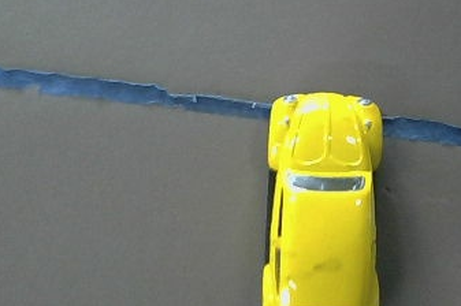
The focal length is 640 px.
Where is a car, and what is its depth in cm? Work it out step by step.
Location: (319, 298)
Edges: (267, 226), (375, 229)
Apparent span = √((375 − 267)² + (229 − 226)²) = 108 px
True span ≈ 4.3 cm
Depth = focal length × true span ÷ apparent span = 640 × 4.3 ÷ 108 = 25.5 cm
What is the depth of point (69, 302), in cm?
26.3
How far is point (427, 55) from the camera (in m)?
0.294
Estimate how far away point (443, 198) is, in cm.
28.2
